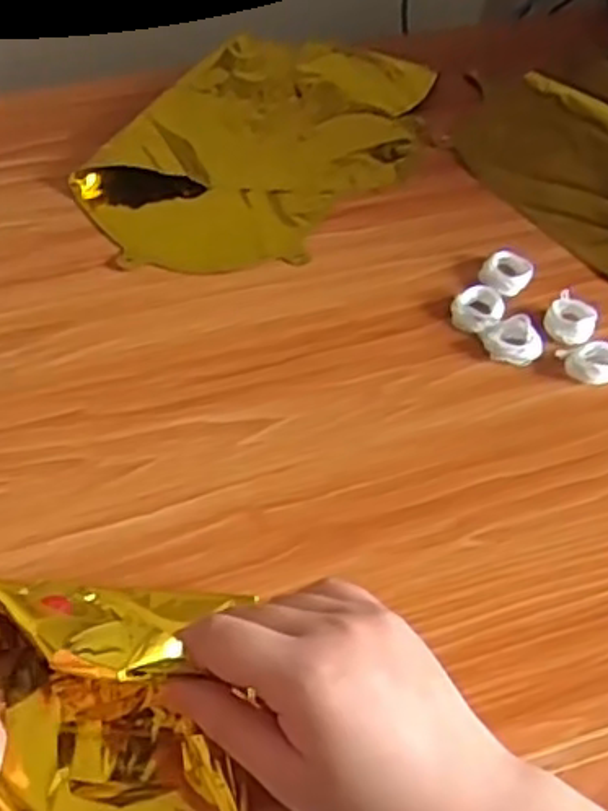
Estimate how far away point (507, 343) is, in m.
0.52
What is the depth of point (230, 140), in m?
0.64
